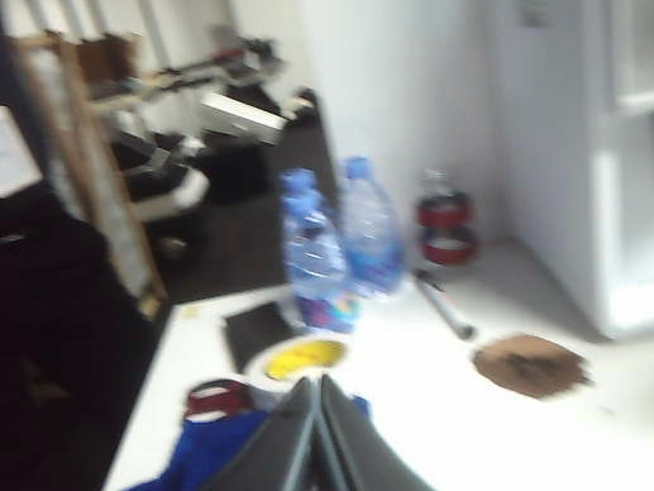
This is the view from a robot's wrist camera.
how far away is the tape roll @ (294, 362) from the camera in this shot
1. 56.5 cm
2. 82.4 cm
1
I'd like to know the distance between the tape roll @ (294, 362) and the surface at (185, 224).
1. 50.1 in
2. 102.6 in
2
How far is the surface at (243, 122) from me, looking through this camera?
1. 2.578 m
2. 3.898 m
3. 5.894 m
2
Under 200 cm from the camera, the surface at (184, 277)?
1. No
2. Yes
1
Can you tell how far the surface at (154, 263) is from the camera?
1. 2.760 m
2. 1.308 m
1
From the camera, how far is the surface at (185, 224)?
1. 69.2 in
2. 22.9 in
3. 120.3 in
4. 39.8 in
3
